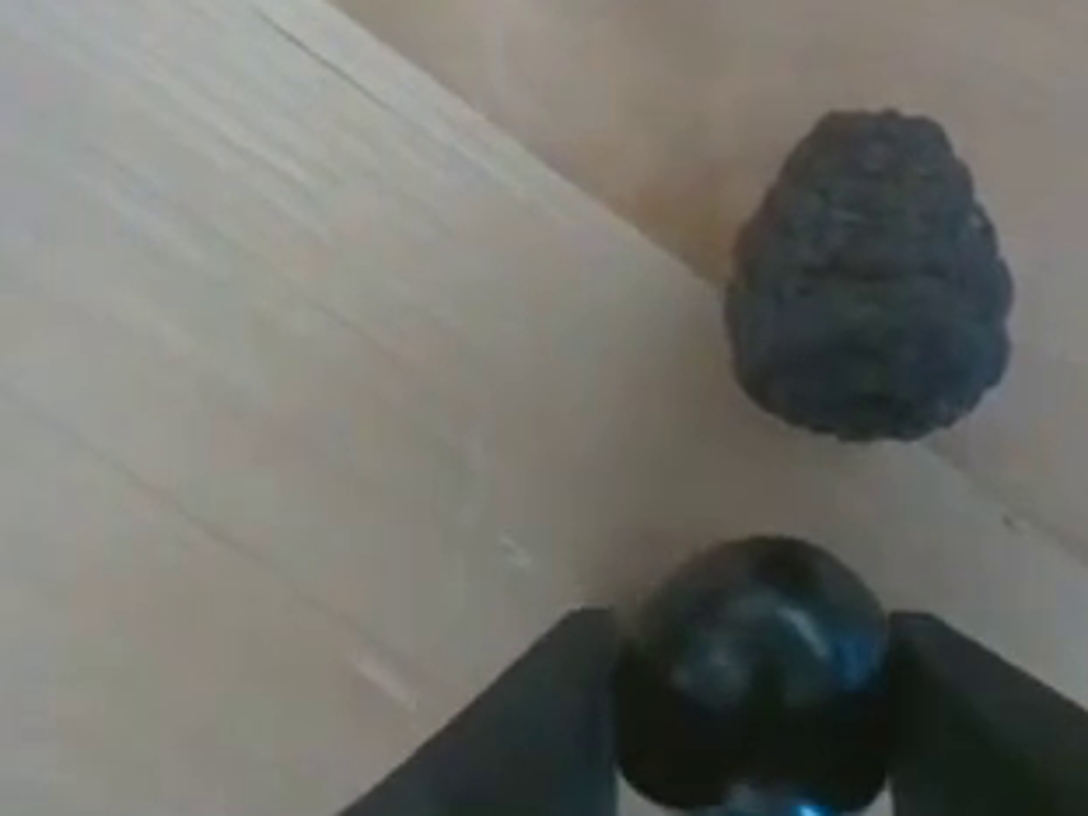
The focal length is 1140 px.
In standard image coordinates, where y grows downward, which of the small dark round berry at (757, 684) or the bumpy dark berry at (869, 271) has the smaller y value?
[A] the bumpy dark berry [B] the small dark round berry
[A]
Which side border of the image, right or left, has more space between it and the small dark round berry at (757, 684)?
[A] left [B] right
[A]
